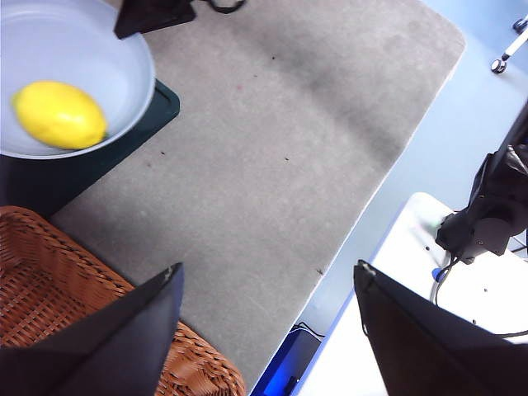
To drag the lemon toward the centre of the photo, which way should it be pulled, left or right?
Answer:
right
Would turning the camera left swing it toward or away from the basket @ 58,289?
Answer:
toward
